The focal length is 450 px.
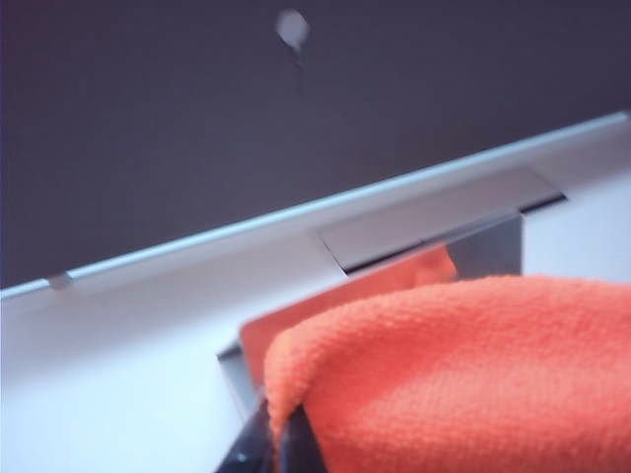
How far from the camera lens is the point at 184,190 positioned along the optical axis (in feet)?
1.730

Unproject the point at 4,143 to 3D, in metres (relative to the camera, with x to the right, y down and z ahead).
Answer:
(-0.296, -0.088, 0.416)

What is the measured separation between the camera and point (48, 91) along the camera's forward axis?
0.405 m

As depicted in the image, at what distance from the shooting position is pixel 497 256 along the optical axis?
0.954 feet

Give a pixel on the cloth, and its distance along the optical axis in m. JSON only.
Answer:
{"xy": [473, 374], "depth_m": 0.115}

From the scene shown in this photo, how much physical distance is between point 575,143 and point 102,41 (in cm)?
73.7

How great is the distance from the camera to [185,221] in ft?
1.819

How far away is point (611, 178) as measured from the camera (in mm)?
697

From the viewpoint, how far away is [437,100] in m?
0.604

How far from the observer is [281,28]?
0.458 metres

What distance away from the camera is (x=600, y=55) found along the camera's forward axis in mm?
691

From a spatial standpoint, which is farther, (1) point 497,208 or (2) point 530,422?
(1) point 497,208

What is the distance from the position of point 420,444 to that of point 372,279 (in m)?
0.141

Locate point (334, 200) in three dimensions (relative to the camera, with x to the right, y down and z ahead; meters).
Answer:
(0.016, -0.054, 0.646)

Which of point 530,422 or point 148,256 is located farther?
point 148,256

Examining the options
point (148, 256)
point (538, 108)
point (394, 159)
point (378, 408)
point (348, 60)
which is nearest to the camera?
point (378, 408)

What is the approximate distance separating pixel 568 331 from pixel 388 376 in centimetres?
5.1

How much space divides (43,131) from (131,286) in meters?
0.201
